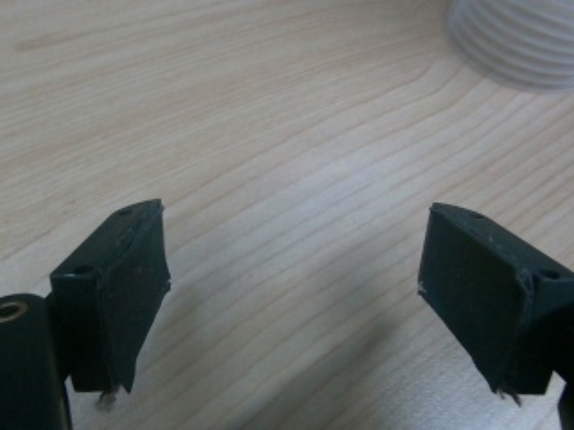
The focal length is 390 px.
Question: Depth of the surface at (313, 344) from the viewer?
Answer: roughly 107 millimeters

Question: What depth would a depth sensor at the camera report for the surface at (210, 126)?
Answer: roughly 143 millimeters

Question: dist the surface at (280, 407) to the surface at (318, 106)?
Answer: roughly 108 millimeters

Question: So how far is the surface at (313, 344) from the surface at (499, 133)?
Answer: roughly 112 millimeters

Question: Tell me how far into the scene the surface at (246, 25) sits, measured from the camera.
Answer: roughly 177 millimeters

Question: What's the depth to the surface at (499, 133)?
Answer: roughly 157 millimeters

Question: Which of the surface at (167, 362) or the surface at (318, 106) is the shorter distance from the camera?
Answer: the surface at (167, 362)

